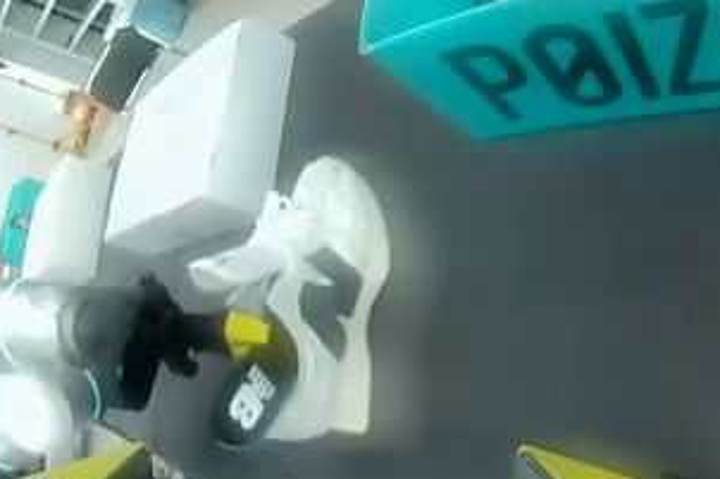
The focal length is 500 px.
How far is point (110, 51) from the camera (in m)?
1.562
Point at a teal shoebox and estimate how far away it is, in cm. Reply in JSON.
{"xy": [654, 17], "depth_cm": 22.3}
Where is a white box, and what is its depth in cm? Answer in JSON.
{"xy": [203, 134], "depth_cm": 62.4}
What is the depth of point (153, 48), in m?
1.596
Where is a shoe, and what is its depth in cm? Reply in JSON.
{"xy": [299, 387], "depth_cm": 42.0}
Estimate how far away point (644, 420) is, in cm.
29.1
